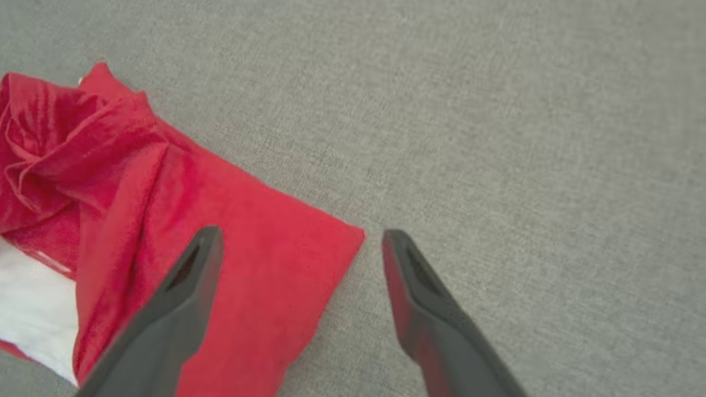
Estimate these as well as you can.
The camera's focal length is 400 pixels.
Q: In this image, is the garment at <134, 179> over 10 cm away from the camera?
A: yes
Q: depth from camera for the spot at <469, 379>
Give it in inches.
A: Looks like 2.8 in.
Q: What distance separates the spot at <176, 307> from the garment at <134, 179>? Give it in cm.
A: Estimated: 13.8 cm.
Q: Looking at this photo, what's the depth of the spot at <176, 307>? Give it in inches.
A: Roughly 2.9 in from the viewpoint.
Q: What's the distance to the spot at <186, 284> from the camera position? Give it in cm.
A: 8.1 cm or so.
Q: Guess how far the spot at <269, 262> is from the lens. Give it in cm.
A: The camera is 19.9 cm from the spot at <269, 262>.
